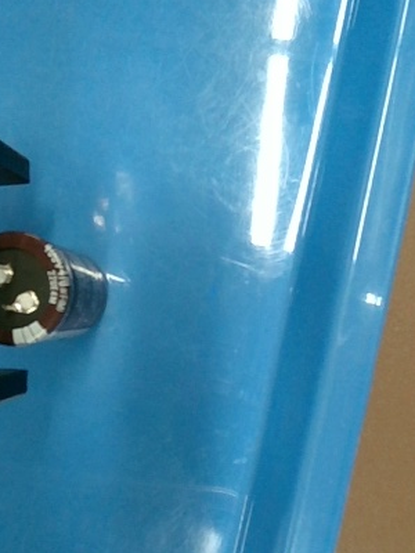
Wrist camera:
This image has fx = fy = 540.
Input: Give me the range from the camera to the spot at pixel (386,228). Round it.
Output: about 15 cm
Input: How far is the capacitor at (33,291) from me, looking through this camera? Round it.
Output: about 13 cm
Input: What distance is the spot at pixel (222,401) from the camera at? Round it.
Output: about 18 cm
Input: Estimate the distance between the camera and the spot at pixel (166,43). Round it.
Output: about 19 cm
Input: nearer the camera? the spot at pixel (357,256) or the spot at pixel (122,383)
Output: the spot at pixel (357,256)
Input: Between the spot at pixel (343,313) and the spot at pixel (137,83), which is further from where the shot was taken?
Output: the spot at pixel (137,83)
